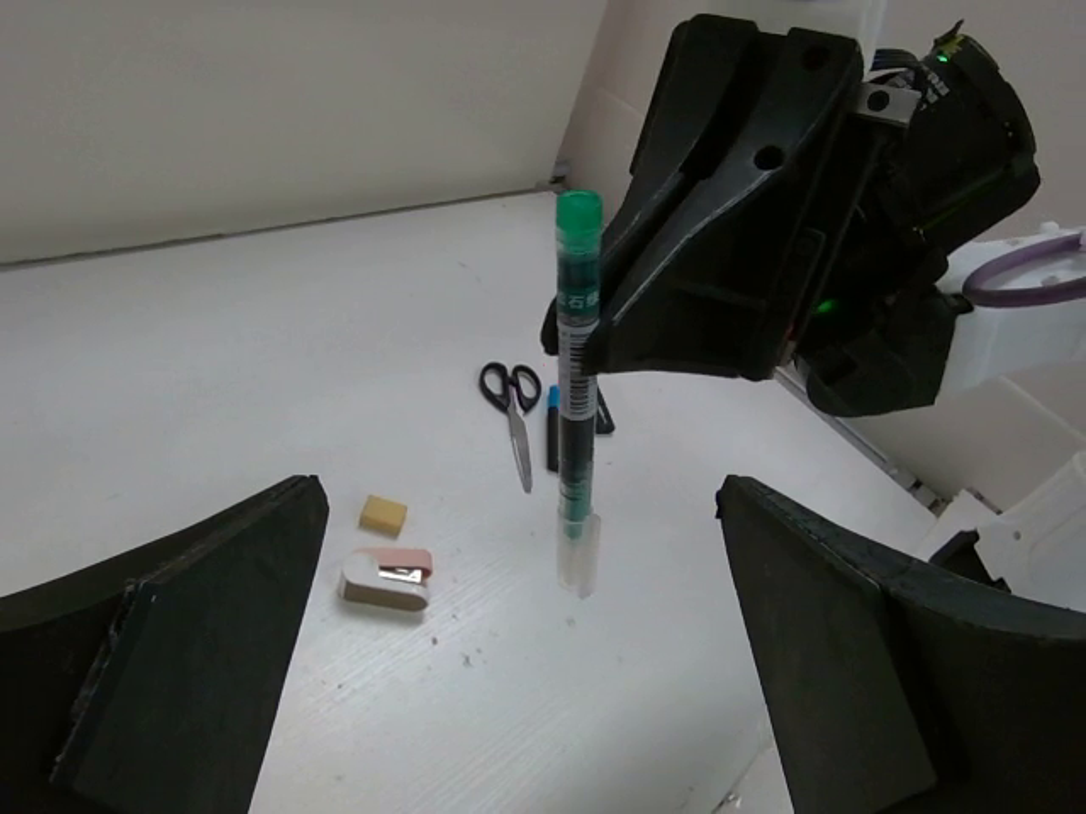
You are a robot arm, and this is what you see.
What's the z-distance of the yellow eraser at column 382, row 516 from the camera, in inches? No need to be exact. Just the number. 20
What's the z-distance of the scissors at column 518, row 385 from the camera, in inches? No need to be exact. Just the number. 27
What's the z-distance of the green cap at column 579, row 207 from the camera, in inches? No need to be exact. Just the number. 5
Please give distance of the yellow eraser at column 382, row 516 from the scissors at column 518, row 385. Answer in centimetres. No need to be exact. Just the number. 22
